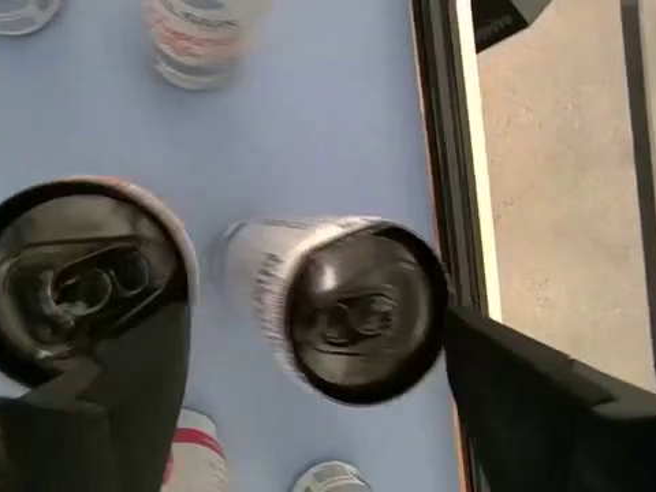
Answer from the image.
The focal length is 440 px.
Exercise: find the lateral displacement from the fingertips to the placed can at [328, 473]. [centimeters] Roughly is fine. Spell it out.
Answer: two centimetres right
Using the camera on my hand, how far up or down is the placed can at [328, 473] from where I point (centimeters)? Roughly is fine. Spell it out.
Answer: eighteen centimetres down
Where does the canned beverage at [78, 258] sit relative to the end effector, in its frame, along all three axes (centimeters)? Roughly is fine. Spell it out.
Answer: six centimetres left, two centimetres up, zero centimetres forward
